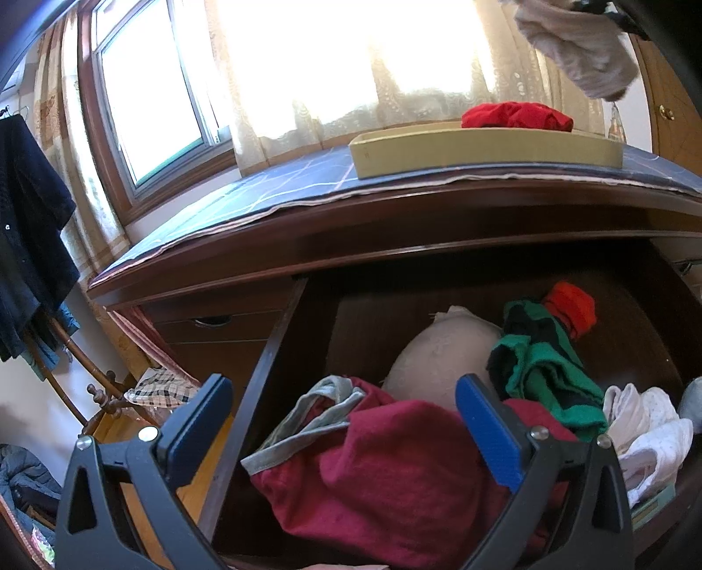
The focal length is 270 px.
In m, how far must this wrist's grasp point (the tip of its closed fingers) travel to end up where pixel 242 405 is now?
0.073

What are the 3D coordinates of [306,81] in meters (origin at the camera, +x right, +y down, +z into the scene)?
(-0.099, -0.579, 0.540)

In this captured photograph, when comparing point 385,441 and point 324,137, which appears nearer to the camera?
point 385,441

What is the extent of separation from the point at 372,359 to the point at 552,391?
17.1 cm

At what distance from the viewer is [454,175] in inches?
6.56

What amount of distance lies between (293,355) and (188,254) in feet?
0.451

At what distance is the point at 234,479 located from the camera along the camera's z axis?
4.43 inches

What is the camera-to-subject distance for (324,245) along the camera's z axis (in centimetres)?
20.4

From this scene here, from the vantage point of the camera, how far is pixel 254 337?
348 mm

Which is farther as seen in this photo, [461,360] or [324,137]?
[324,137]

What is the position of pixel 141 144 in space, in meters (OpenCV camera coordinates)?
(-0.921, -0.699, 0.806)

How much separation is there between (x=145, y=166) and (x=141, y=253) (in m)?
1.049

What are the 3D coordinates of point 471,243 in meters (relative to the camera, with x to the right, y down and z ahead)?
(0.097, -0.042, 0.186)

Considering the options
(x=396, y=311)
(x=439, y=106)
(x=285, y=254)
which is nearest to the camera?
(x=285, y=254)

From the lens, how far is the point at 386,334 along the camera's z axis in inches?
11.07

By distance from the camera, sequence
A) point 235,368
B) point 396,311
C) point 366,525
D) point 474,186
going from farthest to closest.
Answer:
point 235,368, point 396,311, point 474,186, point 366,525

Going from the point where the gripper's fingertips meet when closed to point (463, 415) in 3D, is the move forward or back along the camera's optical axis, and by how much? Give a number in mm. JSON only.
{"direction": "back", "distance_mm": 36}

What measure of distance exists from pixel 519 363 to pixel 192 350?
465 mm

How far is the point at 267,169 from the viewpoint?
64.3cm

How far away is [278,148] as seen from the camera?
694mm

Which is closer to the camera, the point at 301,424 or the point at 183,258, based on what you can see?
the point at 301,424

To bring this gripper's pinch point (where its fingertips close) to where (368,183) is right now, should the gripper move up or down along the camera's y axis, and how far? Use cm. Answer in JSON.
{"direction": "up", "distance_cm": 12.3}

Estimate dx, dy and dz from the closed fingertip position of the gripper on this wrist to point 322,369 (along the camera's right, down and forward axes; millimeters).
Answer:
(-20, 33, 122)

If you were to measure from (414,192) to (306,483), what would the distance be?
19.2cm

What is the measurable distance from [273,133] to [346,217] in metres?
0.670

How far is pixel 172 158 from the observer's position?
2.706 feet

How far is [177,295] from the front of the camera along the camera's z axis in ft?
0.865
